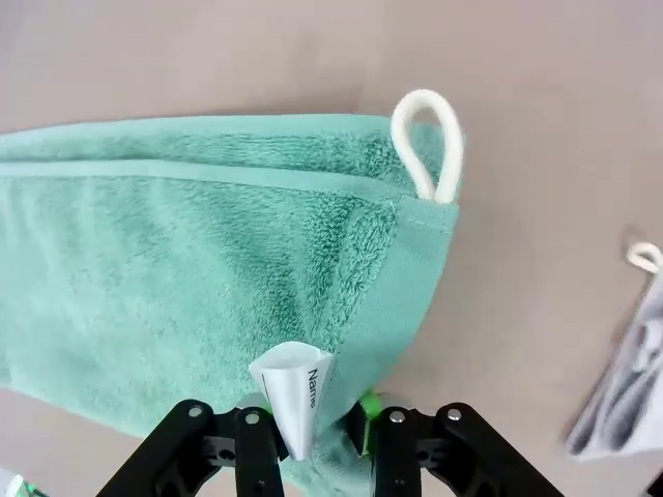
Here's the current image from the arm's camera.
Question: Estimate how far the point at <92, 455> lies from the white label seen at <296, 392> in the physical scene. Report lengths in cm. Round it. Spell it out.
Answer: twenty-seven centimetres

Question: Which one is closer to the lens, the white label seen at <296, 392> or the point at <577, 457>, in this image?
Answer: the white label seen at <296, 392>

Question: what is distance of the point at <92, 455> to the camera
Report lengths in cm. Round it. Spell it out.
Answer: twenty-four centimetres

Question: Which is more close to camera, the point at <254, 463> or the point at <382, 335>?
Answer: the point at <254, 463>

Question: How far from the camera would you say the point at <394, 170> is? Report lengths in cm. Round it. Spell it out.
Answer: fourteen centimetres

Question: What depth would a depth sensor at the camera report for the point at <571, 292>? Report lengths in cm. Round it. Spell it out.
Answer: eighteen centimetres

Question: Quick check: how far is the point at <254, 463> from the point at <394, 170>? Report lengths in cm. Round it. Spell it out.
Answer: eleven centimetres

